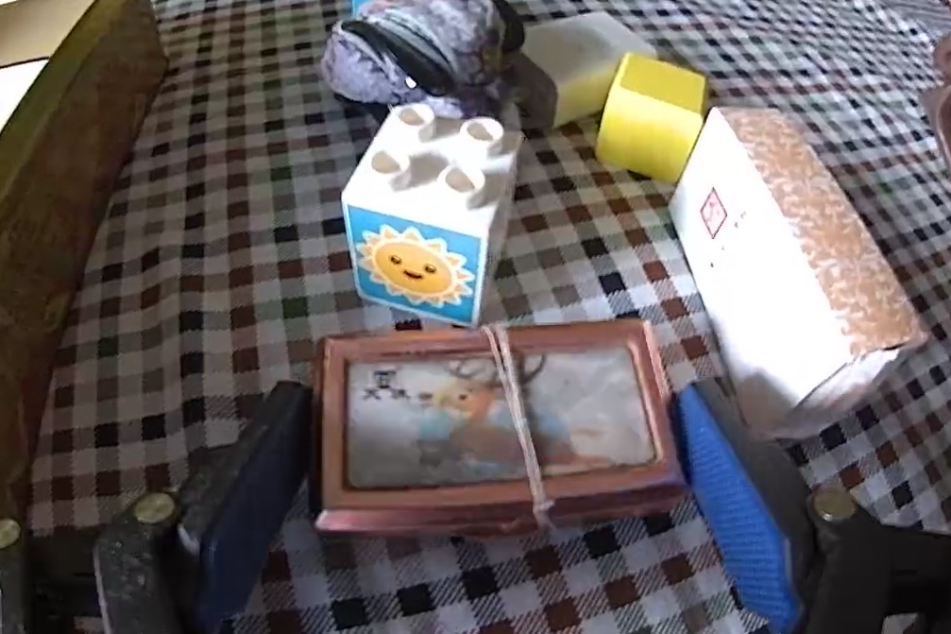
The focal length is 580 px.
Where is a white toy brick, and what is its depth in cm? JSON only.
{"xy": [430, 212], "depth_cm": 11.3}
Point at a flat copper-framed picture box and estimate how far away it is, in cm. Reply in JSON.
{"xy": [493, 424], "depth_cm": 10.5}
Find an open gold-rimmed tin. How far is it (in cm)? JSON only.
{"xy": [9, 207], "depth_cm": 10.1}
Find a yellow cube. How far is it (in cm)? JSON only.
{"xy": [647, 127], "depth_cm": 16.5}
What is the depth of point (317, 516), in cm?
9.3
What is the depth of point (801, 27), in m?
0.27
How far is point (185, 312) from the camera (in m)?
0.13
